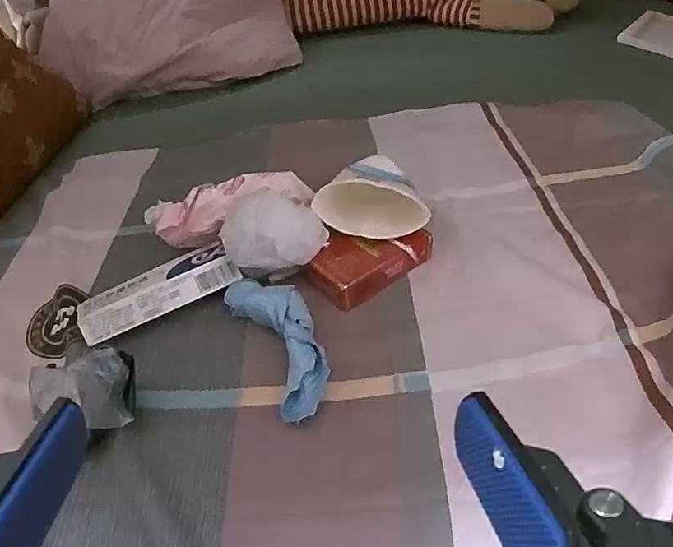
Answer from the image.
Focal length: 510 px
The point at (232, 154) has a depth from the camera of 58.4cm.
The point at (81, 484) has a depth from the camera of 27.0cm.
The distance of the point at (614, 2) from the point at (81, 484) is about 151.9cm.
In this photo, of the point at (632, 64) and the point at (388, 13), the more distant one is the point at (388, 13).
